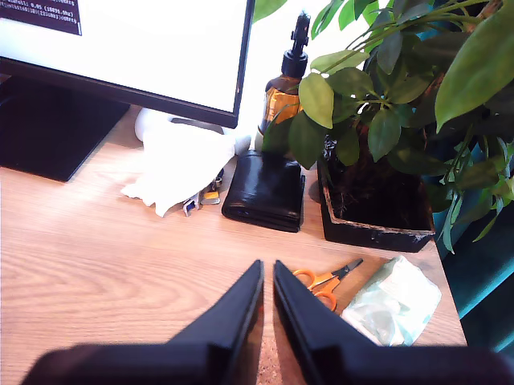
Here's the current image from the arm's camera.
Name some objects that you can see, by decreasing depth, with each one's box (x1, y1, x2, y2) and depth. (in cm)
amber spray bottle: [255, 11, 310, 151], 45.5 cm
black leather wallet: [222, 151, 304, 232], 44.8 cm
crumpled plastic packet: [121, 120, 236, 217], 43.4 cm
orange-handled scissors: [293, 258, 363, 311], 39.8 cm
computer monitor: [0, 0, 255, 180], 36.5 cm
crumpled plastic packet: [341, 255, 441, 346], 35.5 cm
potted green plant: [263, 0, 514, 251], 29.6 cm

